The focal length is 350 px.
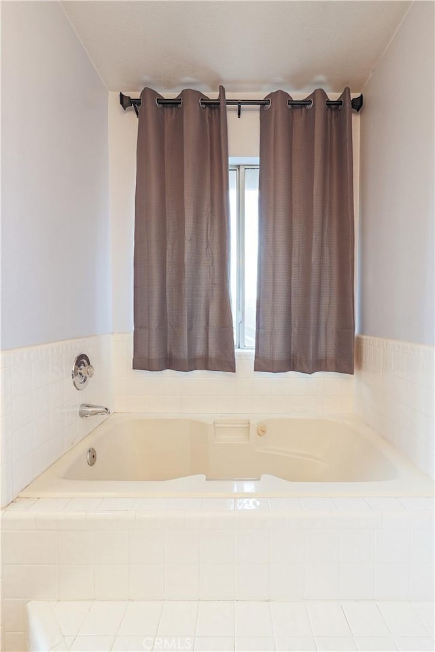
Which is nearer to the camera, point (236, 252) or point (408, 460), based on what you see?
point (408, 460)

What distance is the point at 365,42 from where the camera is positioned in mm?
1690

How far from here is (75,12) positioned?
5.02ft

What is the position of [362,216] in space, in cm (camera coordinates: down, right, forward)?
(-64, 84, 204)

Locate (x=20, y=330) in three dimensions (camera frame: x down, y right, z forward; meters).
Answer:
(0.02, -0.69, 1.23)

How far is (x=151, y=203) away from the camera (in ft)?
6.51

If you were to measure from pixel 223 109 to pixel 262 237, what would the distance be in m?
0.73

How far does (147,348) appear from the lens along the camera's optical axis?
79.9 inches

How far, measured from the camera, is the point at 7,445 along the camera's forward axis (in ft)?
3.76

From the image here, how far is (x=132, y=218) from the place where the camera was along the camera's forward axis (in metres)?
2.14

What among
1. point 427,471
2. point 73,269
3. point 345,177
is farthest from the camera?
point 345,177

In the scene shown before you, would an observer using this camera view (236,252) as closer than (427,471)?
No

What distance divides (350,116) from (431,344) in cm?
136

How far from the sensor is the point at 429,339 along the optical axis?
1336mm

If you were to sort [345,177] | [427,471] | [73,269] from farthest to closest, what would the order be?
[345,177], [73,269], [427,471]

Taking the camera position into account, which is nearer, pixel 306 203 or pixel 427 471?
pixel 427 471

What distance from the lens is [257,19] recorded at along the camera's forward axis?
156cm

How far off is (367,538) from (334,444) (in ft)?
2.95

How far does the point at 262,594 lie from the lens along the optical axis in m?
1.06

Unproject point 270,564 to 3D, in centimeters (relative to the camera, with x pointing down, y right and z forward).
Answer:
(72, 16, 106)

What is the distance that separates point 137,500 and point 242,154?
1.91 m

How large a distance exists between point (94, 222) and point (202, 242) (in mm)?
596

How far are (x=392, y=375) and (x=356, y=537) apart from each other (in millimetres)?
802
